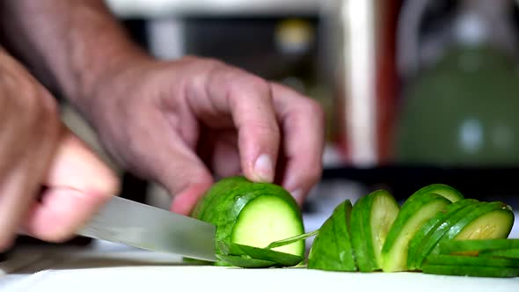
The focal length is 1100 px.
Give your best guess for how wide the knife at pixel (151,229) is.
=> around 1.0 inches
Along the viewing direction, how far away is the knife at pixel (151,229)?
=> around 26.3 inches
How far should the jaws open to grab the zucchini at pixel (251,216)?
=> around 2.0 inches
